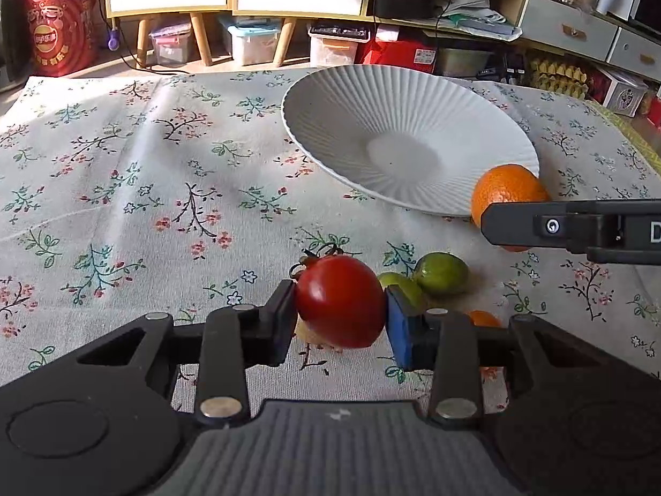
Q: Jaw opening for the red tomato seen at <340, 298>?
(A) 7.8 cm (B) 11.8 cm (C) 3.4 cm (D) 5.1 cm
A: (C)
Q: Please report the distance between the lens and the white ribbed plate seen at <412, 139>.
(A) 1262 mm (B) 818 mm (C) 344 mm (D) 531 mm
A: (C)
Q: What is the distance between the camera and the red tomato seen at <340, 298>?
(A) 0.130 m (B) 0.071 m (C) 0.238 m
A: (A)
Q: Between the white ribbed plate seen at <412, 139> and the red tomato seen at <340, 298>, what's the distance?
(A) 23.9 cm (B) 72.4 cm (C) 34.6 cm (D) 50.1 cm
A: (A)
